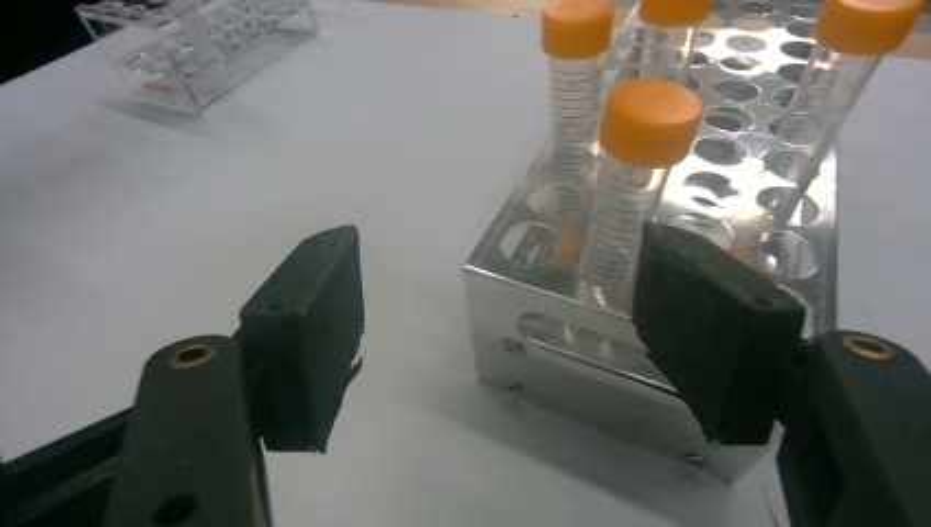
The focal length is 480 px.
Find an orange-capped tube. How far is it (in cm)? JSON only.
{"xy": [651, 119], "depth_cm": 10.0}
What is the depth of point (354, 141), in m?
0.331
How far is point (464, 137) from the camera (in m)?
0.325
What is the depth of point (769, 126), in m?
0.185
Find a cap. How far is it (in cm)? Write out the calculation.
Position in the image: (587, 38)
Edge pixels: (543, 29), (611, 29)
Size in pixels = 611 - 543 = 68 px
Physical size ≈ 2.0 cm
Distance from the camera = focal length · physical size / size in pixels = 480 · 2.0 / 68 = 14.1 cm
